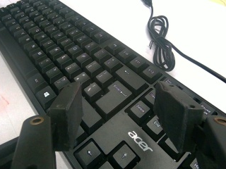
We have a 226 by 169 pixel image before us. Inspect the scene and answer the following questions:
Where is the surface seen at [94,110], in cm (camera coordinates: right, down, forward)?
(-1.7, 2.4, 13.9)

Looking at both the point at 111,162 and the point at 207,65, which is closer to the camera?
the point at 111,162

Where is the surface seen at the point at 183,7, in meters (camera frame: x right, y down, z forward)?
(0.132, -0.145, 0.294)

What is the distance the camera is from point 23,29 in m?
0.223

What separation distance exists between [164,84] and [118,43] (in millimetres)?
114

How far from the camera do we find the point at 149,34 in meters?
0.242

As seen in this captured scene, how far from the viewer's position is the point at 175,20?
26.6cm

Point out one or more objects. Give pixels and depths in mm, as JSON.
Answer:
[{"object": "keyboard", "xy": [72, 59], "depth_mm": 183}]

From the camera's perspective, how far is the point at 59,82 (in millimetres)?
157

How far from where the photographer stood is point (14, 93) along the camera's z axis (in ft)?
0.568

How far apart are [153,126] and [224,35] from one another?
0.688ft

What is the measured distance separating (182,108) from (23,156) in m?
0.067

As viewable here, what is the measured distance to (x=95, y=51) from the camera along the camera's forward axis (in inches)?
7.35

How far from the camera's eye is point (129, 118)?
0.138 metres

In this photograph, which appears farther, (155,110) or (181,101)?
(155,110)

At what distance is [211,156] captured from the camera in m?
0.062

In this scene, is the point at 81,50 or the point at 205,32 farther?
the point at 205,32

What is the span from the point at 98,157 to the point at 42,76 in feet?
0.343
